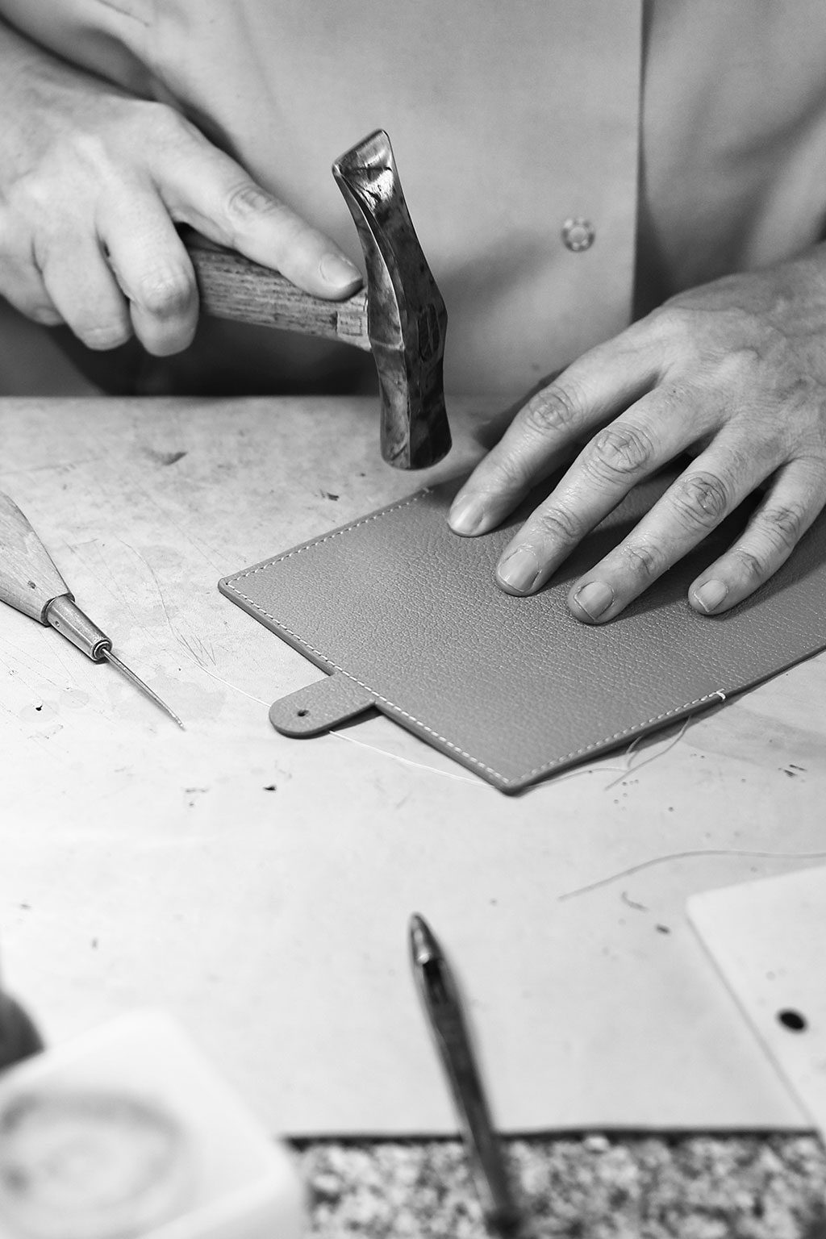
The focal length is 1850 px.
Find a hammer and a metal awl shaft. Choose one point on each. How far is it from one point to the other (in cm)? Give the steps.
Hammer: pixel (363, 314), depth ~ 66.6 cm
Metal awl shaft: pixel (140, 684), depth ~ 58.9 cm
Offset in the image plane ~ 14.8 cm
Depth offset = 66.6 - 58.9 = 7.7 cm
Total distance = sqrt(offset in the image plane**2 + depth offset**2) = sqrt(14.8**2 + 7.7**2) = 16.7 cm
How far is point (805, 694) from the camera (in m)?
0.600
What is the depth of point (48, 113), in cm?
74.0
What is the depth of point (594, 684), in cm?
59.3
